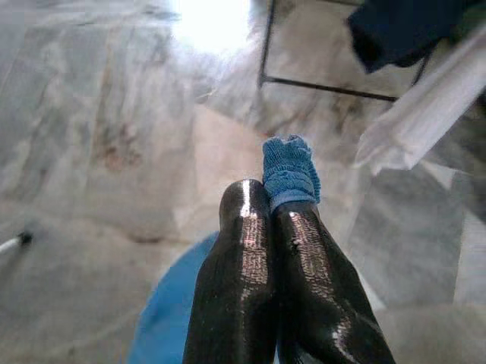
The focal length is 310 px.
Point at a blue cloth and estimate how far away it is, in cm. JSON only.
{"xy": [291, 178], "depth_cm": 8.9}
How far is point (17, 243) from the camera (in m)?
0.76
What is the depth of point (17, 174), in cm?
85.6
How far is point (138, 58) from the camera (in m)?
1.14
